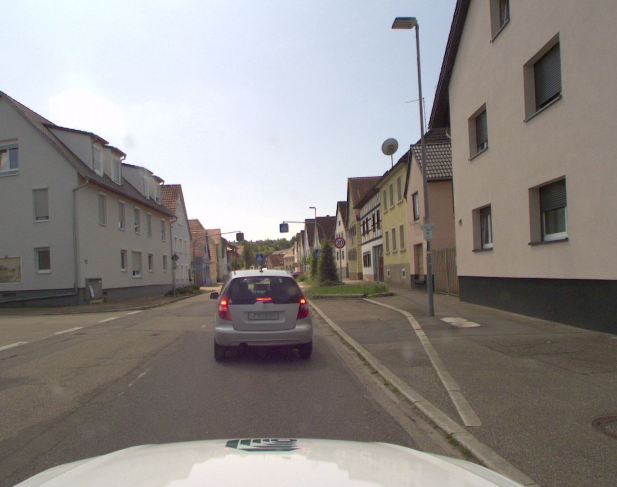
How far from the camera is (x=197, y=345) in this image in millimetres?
8854

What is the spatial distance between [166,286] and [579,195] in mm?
31035

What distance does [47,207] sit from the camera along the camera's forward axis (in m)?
21.2

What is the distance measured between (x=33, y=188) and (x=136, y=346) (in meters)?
16.9

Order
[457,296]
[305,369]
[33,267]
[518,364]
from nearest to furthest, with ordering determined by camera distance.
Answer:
[518,364] → [305,369] → [457,296] → [33,267]

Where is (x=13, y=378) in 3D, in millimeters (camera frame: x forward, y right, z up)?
(5832, -4360, -1964)

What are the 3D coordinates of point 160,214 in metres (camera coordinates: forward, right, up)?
(34.25, -12.12, 2.30)

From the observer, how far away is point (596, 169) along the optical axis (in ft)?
27.8

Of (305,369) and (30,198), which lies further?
(30,198)

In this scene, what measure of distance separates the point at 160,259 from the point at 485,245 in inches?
1014

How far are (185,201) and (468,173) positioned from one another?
33.3 m

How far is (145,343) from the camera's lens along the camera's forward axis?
9139mm

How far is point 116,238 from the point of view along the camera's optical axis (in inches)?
991

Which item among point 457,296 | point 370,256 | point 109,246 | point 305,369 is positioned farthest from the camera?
point 370,256

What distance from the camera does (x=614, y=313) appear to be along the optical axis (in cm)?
808

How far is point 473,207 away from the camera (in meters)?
14.2

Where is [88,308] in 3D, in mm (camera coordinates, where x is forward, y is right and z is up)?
(19307, -10427, -3006)

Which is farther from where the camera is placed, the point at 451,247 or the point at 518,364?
the point at 451,247

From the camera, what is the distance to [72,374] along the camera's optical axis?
620cm

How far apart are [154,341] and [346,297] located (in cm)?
1340

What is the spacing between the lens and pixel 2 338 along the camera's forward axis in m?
10.2

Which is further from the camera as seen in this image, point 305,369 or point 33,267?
point 33,267

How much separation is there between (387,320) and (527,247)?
3.79 metres
